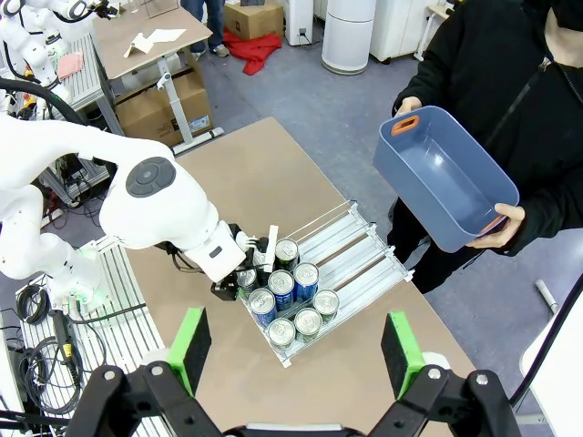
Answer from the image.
1. Compare the depth of the bin @ (446, 177) and point (126, 310); which is closer to the camera?
The bin @ (446, 177)
2. How far is the dispenser @ (360, 241) to the bin @ (446, 177), in inches?
10.9 inches
3. Give me the direct distance from point (119, 259) to point (96, 61). Use inches.
55.4 inches
4. Depth order question: does point (53, 73) come after the dispenser @ (360, 241) going away from the camera?
Yes
5. Tell which is farther away: point (365, 392) or point (119, 259).
Point (119, 259)
6. I want to know how far point (532, 273) is from the camera. Use inches.
67.8 inches
7. So is point (387, 114) further from the camera than 200 inches, would you say?
No
8. Does point (96, 61) fall at a range of less than 29 inches from the camera?
No
